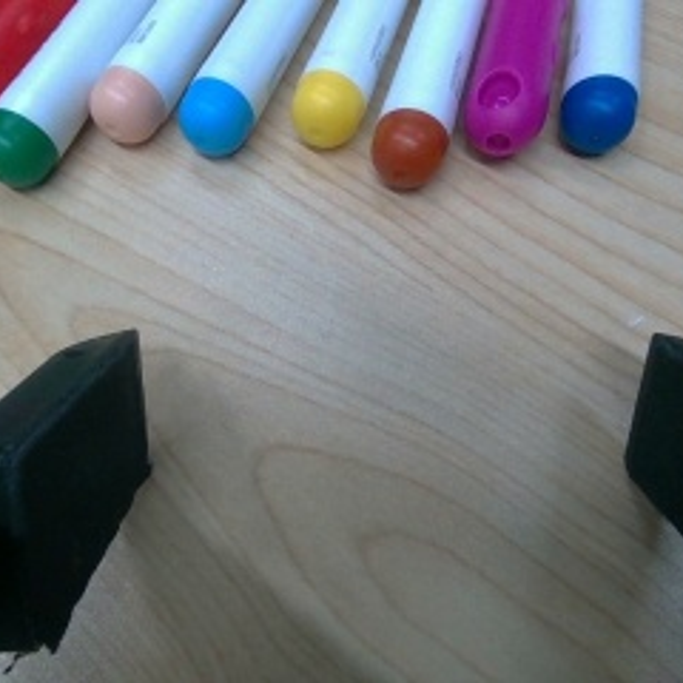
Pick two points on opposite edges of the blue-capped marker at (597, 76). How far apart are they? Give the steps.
Physical span ≈ 1.4 cm
Opposite edges: (566, 75), (640, 79)
Apparent span = √((640 - 566)² + (79 - 75)²) = 74 px
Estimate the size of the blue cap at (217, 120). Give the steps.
Physical span ≈ 1.4 cm
Opposite edges: (188, 91), (240, 143)
Apparent span = √((240 - 188)² + (143 - 91)²) = 74 px
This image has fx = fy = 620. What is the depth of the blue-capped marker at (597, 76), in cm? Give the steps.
Distance from the camera = focal length × physical span / apparent span = 620 × 1.4 / 74 = 11.7 cm
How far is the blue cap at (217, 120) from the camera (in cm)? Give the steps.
Distance from the camera = focal length × physical span / apparent span = 620 × 1.4 / 74 = 11.7 cm
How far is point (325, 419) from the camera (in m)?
0.106
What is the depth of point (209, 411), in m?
0.107
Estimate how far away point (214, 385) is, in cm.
10.9
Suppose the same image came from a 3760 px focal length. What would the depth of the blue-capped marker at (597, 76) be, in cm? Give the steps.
Distance from the camera = focal length × physical span / apparent span = 3760 × 1.4 / 74 = 71.1 cm
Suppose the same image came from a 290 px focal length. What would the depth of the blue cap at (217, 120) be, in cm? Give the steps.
Distance from the camera = focal length × physical span / apparent span = 290 × 1.4 / 74 = 5.5 cm
